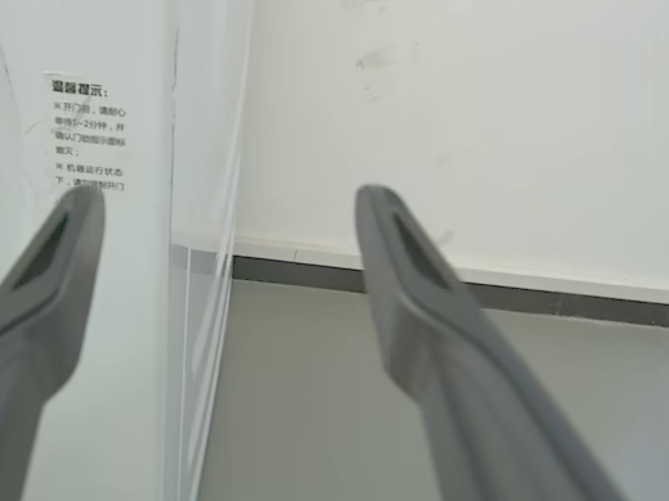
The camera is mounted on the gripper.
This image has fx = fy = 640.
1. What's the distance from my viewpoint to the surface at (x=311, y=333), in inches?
36.8 in
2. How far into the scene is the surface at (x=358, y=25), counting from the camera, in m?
0.809 m
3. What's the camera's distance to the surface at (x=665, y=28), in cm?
82.4 cm
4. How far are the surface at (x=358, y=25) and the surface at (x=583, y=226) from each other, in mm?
433 mm
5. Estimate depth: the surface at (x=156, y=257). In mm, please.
272 mm
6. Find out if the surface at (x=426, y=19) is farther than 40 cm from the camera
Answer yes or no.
yes
